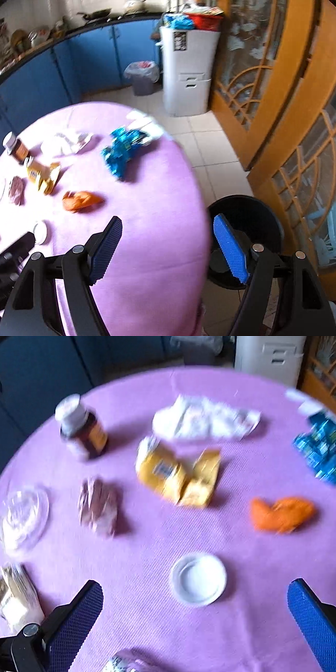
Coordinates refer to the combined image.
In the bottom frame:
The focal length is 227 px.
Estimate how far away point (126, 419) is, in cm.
25.0
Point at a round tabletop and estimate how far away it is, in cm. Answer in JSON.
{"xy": [268, 634], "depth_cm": 14.9}
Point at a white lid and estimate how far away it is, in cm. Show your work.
Position in the image: (198, 578)
Opposite edges: (170, 583), (227, 575)
Size in the image = √((227 - 170)² + (583 - 575)²) = 58 px
Physical size ≈ 4.4 cm
Depth = focal length × physical size / size in the image = 227 × 4.4 / 58 = 17.2 cm
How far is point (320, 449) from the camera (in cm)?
17.7
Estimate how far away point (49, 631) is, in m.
0.06
